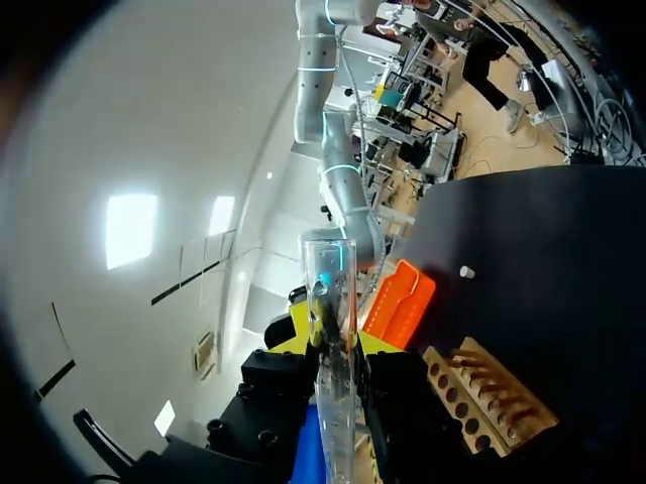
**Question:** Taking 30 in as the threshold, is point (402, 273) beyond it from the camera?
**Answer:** No.

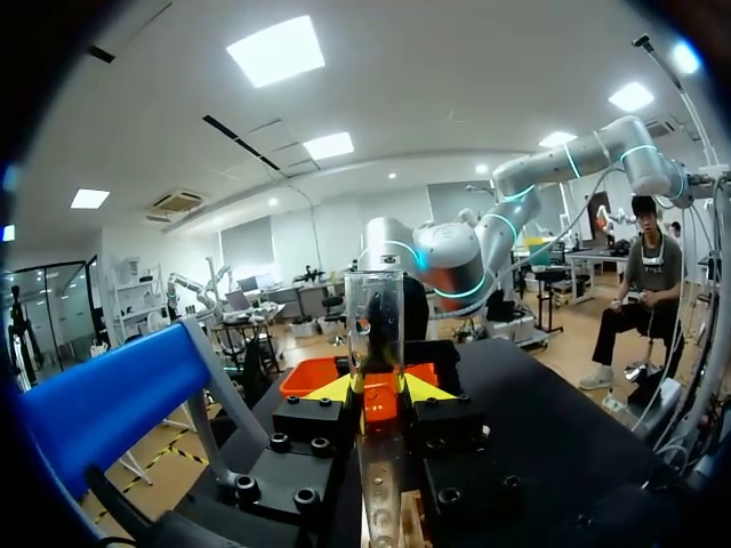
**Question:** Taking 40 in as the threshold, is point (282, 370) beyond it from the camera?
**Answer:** Yes.

